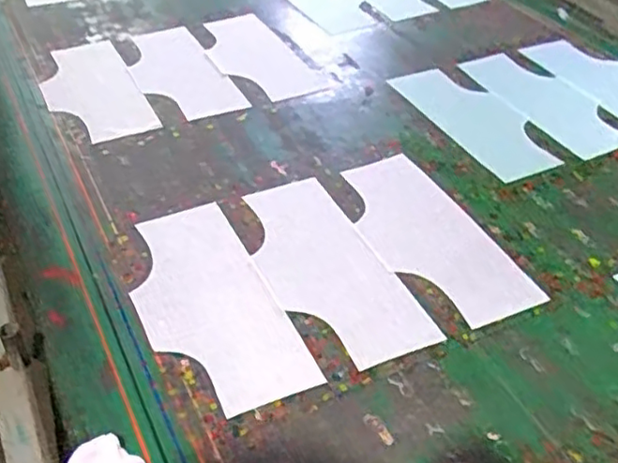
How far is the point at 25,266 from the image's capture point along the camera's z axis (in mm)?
764

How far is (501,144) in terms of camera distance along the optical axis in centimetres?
101.8

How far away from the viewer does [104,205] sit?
2.741ft

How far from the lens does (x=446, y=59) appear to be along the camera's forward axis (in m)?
1.273

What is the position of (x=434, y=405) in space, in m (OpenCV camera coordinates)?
(0.128, 0.179, 0.661)

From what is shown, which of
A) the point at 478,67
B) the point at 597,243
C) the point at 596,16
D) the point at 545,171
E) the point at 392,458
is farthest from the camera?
the point at 596,16

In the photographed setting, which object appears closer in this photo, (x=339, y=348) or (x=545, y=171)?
(x=339, y=348)

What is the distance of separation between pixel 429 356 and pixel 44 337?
1.404ft

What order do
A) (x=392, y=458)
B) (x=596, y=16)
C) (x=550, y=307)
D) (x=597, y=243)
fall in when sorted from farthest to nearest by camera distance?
(x=596, y=16)
(x=597, y=243)
(x=550, y=307)
(x=392, y=458)

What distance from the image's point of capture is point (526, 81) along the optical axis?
1.199m

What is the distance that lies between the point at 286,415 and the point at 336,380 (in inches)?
2.78

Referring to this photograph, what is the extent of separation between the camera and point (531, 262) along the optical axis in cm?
82.9

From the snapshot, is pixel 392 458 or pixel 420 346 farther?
pixel 420 346

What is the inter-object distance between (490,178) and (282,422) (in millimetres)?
525

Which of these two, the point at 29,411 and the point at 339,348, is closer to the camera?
the point at 29,411

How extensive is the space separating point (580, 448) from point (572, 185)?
17.40 inches

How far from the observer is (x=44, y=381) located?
0.652 m

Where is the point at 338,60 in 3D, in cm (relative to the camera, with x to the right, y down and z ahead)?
(5.5, -32.9, 122.4)

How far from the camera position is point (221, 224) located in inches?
32.83

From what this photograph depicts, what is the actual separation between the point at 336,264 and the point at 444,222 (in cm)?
18.0

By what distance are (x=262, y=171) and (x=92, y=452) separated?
47.3cm

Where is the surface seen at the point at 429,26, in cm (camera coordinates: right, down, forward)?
(25.6, -43.7, 137.4)

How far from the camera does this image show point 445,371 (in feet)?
2.271
